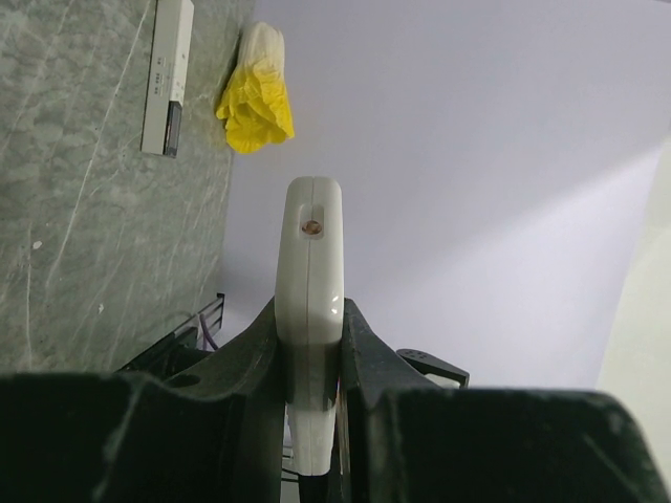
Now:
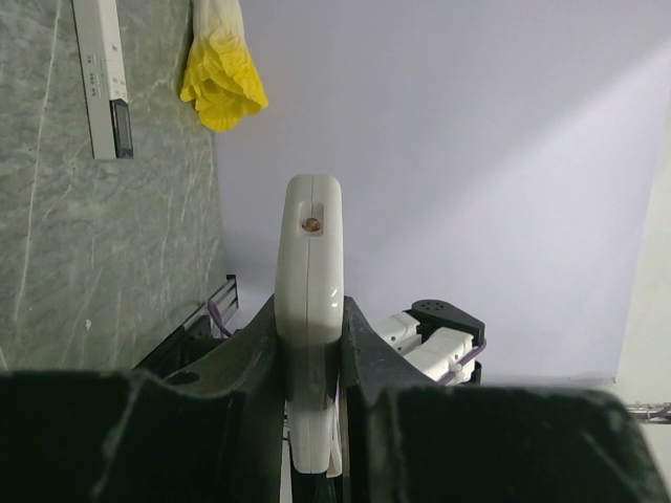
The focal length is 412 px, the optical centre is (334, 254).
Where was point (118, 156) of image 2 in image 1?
[164, 153]
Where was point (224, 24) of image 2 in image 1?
[268, 58]
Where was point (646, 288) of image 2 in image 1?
[612, 371]
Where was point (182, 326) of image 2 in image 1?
[173, 333]
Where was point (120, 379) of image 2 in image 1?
on the gripper
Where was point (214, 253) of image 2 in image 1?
[212, 267]
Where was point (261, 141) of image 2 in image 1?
[276, 170]
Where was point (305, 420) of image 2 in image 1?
moved
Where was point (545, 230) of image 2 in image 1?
[528, 299]
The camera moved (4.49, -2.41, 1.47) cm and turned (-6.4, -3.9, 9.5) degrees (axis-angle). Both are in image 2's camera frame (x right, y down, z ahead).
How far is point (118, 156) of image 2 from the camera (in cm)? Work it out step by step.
Match in image 1: (164, 153)
Lens distortion: small
Corrected for the turn = (164, 153) rotated by (6.4, 3.9, -9.5) degrees = (173, 134)
Shift in x = 173 - 118 = 55 px
Pixels from centre = 173 - 334 = -161 px
Depth = (focal length × move right - pixels from centre × move ahead) / shift = (412 × 4.49 - (-161) × 1.47) / 55 = (1849.88 - (-236.67)) / 55 = 2086.55 / 55 = 37.9 cm
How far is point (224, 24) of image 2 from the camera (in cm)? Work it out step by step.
Match in image 1: (268, 58)
Lens distortion: small
Corrected for the turn = (268, 58) rotated by (6.4, 3.9, -9.5) degrees = (257, 13)
Shift in x = 257 - 224 = 33 px
Pixels from centre = 257 - 334 = -77 px
Depth = (focal length × move right - pixels from centre × move ahead) / shift = (412 × 4.49 - (-77) × 1.47) / 33 = (1849.88 - (-113.19)) / 33 = 1963.07 / 33 = 59.5 cm
